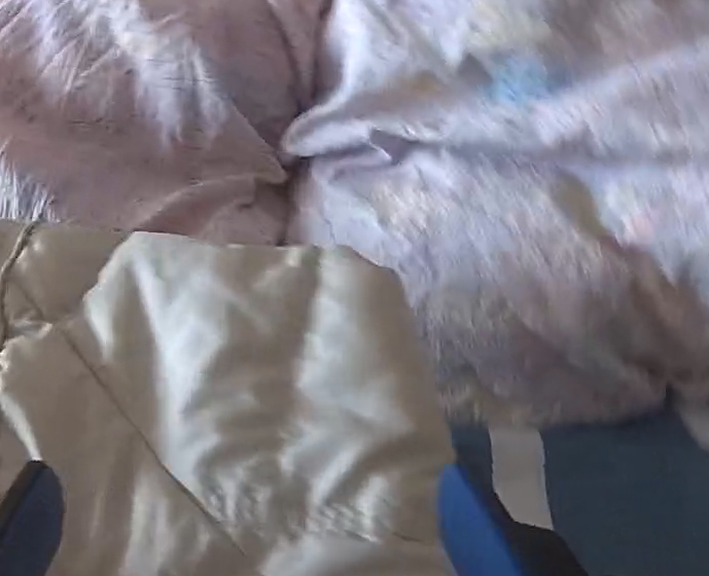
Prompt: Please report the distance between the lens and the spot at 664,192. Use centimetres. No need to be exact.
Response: Maybe 30 cm.

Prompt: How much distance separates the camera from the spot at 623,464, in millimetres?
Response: I'd say 312 mm.

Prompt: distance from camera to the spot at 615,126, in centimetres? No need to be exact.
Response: About 29 cm.

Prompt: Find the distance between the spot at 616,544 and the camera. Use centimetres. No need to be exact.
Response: It's roughly 27 cm from the lens.

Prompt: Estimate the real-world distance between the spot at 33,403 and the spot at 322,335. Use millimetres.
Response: Estimated: 94 mm.

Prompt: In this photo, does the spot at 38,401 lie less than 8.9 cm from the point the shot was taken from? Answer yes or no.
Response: No

